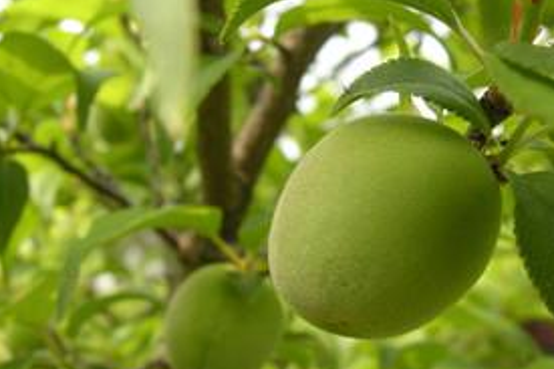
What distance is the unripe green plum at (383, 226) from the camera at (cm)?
24.3
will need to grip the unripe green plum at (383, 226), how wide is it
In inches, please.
1.3
